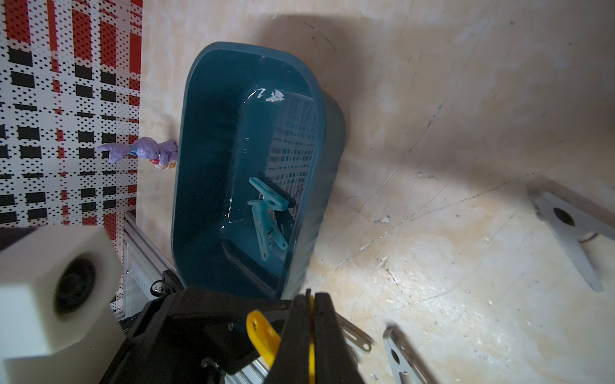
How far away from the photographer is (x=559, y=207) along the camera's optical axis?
0.390 ft

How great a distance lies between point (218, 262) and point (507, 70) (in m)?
0.321

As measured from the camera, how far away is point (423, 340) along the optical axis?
0.577 ft

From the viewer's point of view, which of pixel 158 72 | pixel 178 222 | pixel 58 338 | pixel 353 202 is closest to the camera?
pixel 58 338

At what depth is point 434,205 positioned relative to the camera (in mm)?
162

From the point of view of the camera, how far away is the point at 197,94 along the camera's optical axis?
0.214 m

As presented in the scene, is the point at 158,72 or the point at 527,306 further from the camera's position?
the point at 158,72

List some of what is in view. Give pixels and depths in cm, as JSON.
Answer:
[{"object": "storage box", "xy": [205, 149], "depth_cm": 24.4}]

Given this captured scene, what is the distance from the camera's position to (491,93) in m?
0.138

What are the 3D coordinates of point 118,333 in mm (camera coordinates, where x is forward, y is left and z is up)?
(120, 106, -75)

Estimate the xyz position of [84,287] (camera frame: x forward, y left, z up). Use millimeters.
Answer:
(86, 89, -36)

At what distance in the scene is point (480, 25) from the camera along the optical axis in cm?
13.8

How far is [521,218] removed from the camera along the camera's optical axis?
0.447 ft

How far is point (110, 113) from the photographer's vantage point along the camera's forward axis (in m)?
0.433

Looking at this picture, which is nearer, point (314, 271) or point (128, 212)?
point (314, 271)

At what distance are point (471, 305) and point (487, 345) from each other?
2.7cm

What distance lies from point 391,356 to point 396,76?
0.695 feet

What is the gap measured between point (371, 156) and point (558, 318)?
150 millimetres
